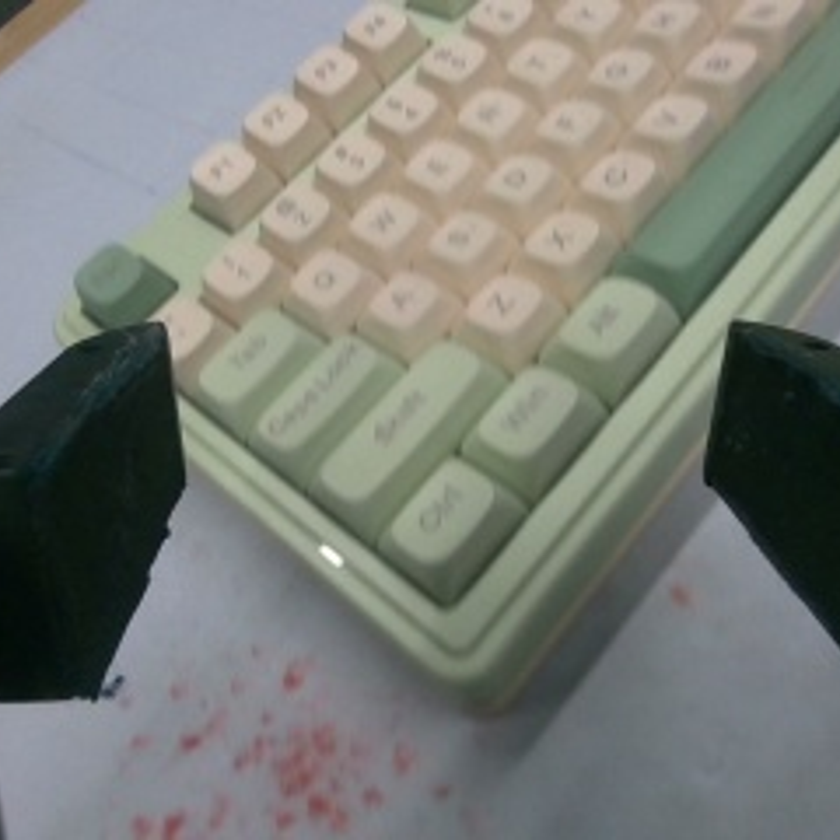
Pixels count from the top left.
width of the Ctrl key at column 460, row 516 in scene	2.2 cm
